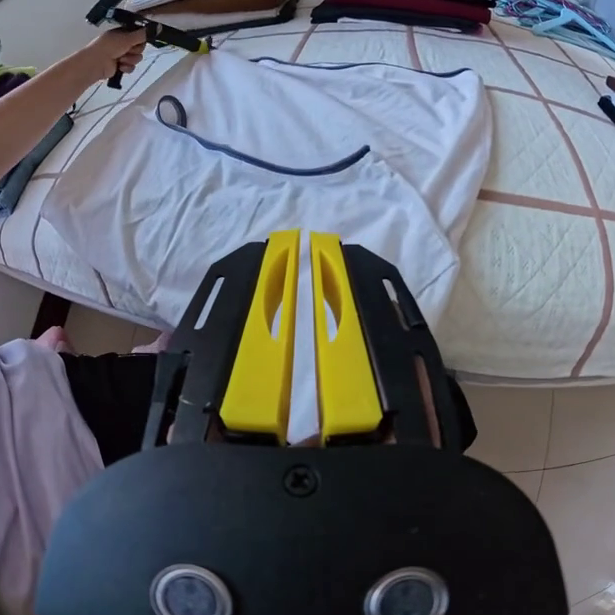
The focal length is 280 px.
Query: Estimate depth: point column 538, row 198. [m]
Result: 0.179 m
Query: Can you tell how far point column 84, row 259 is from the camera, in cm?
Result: 26.0 cm
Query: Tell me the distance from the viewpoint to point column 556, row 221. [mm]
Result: 171 mm
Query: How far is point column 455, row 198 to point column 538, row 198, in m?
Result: 0.086 m
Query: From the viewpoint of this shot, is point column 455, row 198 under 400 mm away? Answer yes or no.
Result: yes
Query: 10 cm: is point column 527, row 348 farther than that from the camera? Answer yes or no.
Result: yes
